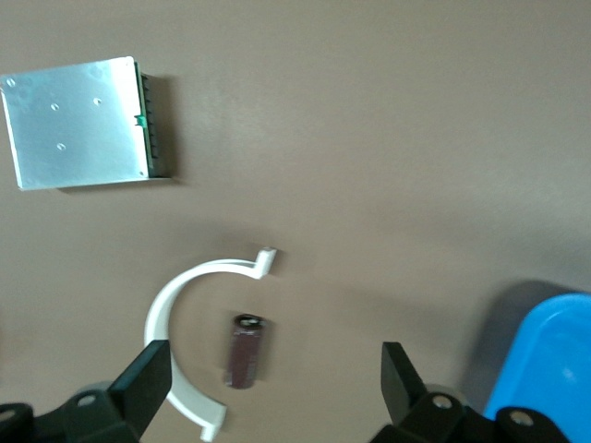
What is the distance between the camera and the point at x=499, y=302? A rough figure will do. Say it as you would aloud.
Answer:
thirty centimetres
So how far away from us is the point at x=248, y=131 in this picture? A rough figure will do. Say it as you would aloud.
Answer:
thirty-one centimetres
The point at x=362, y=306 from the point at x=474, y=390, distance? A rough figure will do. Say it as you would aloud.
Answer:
twelve centimetres
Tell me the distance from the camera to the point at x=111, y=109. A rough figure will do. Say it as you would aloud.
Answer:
twenty-nine centimetres
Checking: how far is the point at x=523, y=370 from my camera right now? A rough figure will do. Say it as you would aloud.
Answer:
twenty-seven centimetres
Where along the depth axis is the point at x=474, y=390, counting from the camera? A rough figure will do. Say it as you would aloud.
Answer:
thirty-one centimetres
